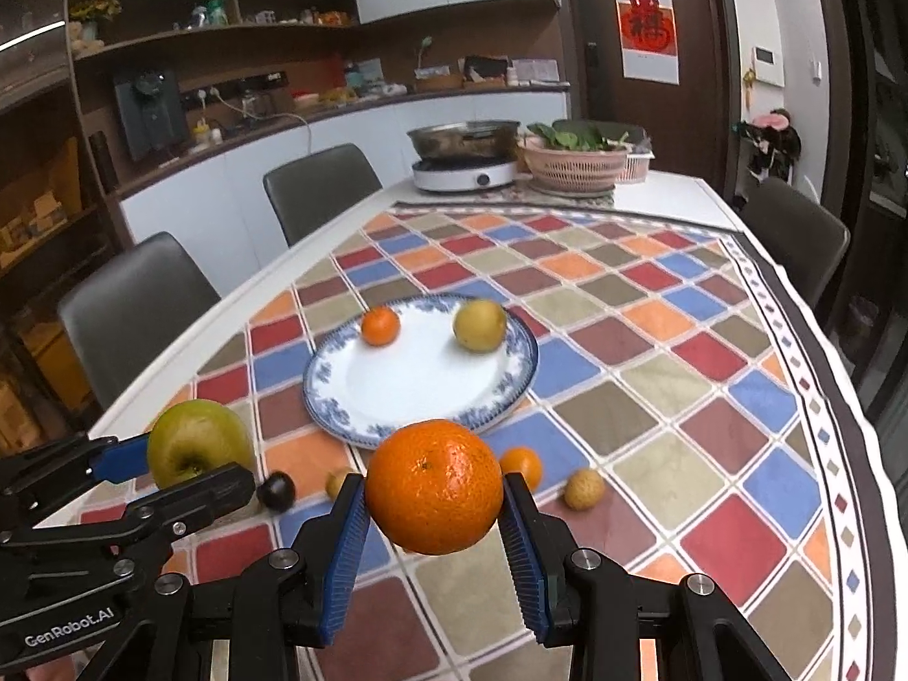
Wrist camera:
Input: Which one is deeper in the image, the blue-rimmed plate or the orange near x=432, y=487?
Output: blue-rimmed plate
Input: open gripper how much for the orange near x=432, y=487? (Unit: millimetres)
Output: 37
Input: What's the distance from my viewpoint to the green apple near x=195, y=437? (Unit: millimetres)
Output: 132
